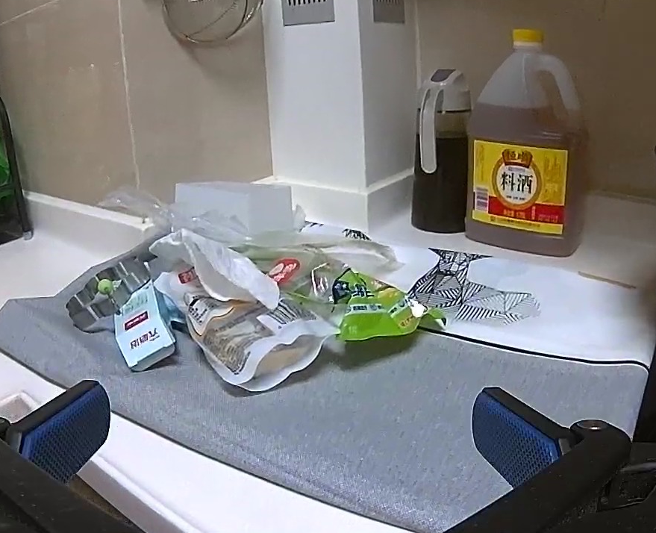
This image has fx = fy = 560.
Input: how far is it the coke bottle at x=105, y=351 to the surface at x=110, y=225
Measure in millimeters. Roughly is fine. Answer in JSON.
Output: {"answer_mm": null}
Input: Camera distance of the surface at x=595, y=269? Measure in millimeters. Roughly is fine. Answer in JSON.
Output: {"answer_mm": 548}
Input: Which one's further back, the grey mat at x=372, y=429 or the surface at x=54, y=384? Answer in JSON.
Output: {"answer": "surface at x=54, y=384"}
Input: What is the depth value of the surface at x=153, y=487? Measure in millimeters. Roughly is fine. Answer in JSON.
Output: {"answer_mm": 299}
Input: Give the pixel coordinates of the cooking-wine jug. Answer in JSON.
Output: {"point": [525, 146]}
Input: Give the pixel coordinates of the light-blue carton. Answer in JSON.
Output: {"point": [143, 340]}
